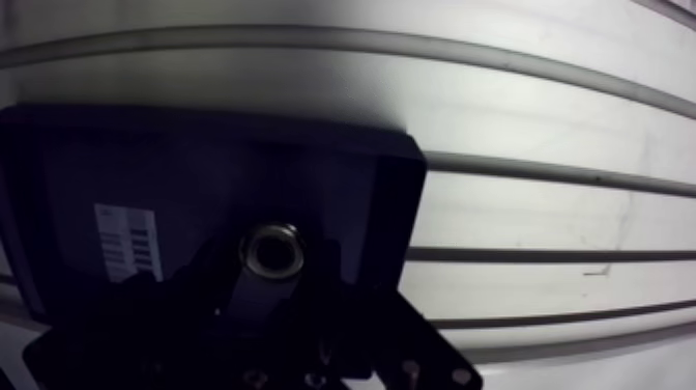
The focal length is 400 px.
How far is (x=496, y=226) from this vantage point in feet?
0.627

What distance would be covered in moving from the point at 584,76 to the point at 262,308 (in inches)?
8.04

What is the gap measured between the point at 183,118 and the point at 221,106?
0.058 feet

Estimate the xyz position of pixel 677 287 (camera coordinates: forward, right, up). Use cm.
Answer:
(22.3, 26.1, -6.4)

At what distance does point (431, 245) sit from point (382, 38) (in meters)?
0.102

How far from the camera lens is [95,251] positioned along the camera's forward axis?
0.186 meters

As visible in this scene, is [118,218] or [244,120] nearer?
[244,120]

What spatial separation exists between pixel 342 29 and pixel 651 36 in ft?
0.519

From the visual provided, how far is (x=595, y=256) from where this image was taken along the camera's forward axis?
0.205 metres

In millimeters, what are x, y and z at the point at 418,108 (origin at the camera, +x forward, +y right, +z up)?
(164, 32, 41)

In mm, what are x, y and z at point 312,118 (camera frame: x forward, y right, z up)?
(165, -13, 37)

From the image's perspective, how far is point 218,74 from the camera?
0.155m

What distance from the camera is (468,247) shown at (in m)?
0.197

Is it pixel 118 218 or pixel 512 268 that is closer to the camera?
pixel 118 218

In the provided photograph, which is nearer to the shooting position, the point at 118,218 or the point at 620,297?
the point at 118,218

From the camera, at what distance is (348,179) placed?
17.2cm

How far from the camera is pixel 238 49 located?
0.150m

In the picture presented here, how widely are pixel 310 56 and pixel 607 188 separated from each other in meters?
0.169

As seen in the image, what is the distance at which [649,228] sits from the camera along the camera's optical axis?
0.196 meters

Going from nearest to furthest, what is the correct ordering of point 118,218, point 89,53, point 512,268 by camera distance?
point 89,53
point 118,218
point 512,268

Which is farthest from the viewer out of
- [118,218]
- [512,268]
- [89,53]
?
[512,268]

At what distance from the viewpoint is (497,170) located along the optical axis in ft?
0.593

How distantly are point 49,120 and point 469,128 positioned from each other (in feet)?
0.614
